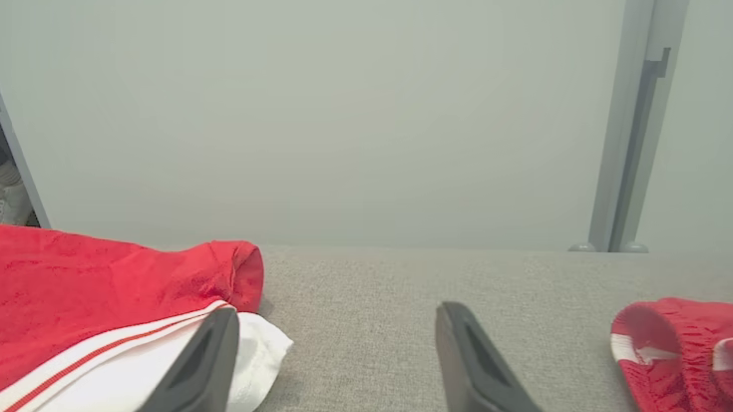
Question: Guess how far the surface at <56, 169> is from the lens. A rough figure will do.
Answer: about 82 cm

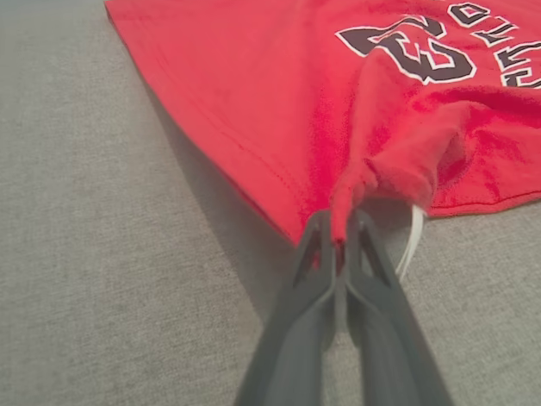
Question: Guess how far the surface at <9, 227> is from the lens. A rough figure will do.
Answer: about 21 cm

